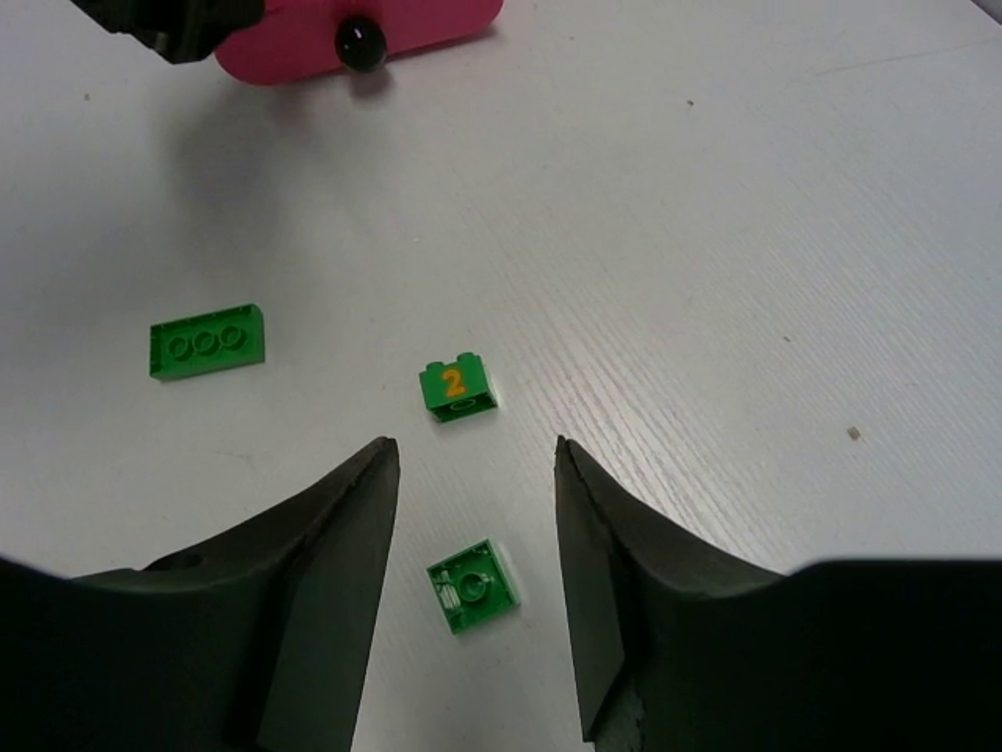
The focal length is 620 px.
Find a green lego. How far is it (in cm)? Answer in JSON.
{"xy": [216, 340], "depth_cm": 34.7}
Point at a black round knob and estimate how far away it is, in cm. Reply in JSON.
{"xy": [360, 39], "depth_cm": 35.6}
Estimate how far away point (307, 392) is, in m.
0.339
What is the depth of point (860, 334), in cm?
30.7
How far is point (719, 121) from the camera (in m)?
0.352
